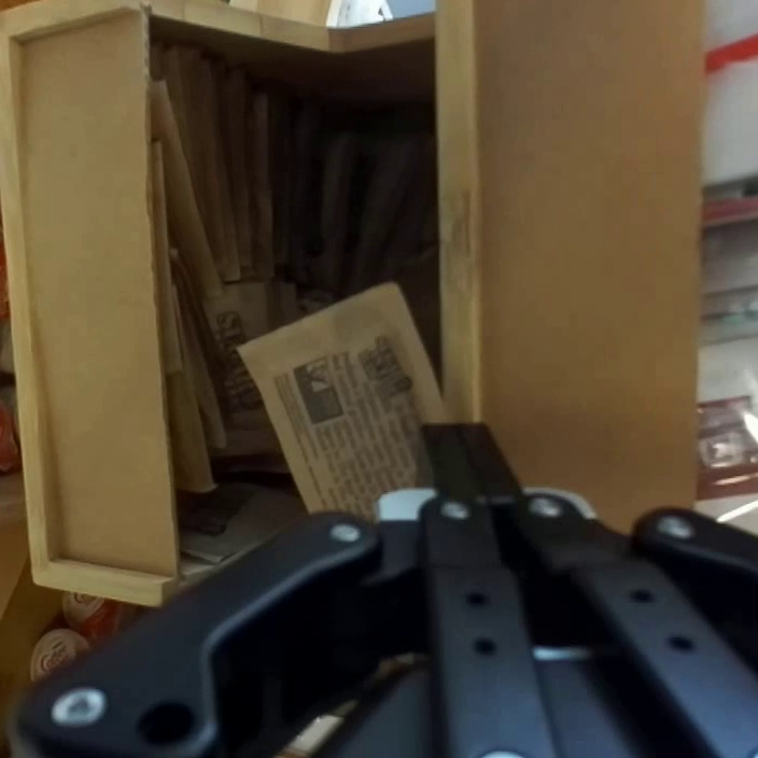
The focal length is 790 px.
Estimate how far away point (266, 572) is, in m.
0.110
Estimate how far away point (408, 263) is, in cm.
31.1
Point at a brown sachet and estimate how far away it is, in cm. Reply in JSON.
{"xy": [338, 380], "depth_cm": 18.6}
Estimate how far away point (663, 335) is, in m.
0.157
